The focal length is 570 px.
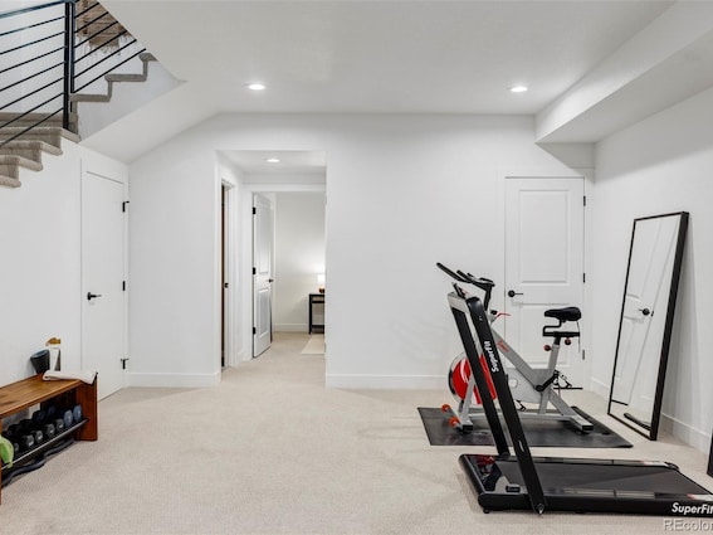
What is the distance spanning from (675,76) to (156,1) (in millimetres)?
2983

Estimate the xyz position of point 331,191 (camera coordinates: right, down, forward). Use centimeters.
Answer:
(-24, -70, 534)

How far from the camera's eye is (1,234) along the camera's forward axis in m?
3.51

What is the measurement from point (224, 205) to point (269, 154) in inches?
42.7

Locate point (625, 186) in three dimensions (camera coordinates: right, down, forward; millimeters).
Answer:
(2223, -666, 4808)

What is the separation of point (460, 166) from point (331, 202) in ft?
4.11

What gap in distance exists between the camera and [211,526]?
8.48 feet

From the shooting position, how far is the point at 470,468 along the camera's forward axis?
3061 millimetres

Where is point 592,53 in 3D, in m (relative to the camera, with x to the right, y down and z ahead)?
(1.53, -1.38, 3.76)

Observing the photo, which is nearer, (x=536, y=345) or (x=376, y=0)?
(x=376, y=0)

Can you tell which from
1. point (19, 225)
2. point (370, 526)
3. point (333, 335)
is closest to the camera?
point (370, 526)

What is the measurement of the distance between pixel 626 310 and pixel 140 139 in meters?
4.29

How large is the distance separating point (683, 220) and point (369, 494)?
2.76 meters

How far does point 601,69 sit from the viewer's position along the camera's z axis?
12.9ft

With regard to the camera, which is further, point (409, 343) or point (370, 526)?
point (409, 343)

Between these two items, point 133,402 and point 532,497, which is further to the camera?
point 133,402

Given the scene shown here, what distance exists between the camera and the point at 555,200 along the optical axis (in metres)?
5.40

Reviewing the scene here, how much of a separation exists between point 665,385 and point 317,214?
6.16 meters

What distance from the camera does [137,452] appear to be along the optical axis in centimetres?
354

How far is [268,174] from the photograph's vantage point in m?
6.76

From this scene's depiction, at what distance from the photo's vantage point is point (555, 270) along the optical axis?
17.7 feet

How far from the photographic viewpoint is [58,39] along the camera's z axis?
216 inches

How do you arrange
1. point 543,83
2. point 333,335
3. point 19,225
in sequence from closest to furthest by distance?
point 19,225
point 543,83
point 333,335
